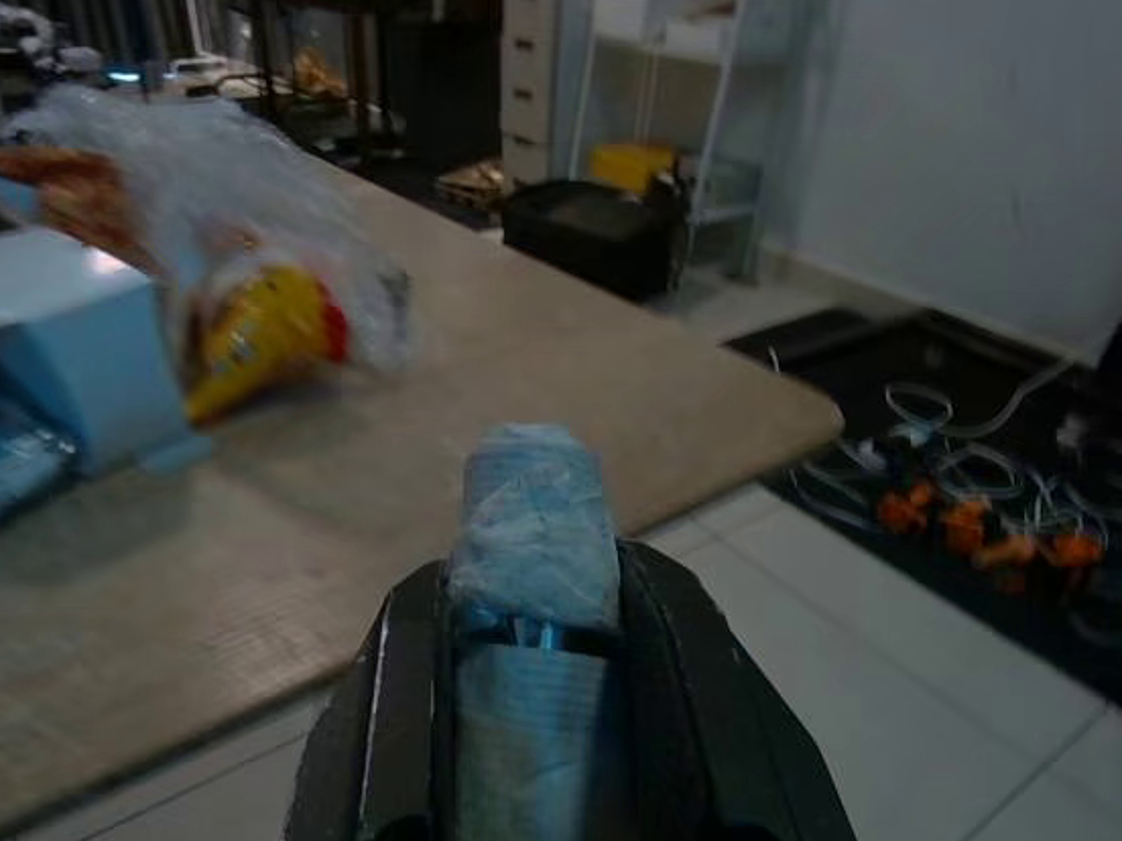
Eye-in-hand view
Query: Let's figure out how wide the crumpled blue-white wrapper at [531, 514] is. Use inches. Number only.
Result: 0.7
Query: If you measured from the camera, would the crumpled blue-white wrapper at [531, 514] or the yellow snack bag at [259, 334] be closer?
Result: crumpled blue-white wrapper
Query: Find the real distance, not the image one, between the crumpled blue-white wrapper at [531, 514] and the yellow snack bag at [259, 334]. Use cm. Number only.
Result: 28.9
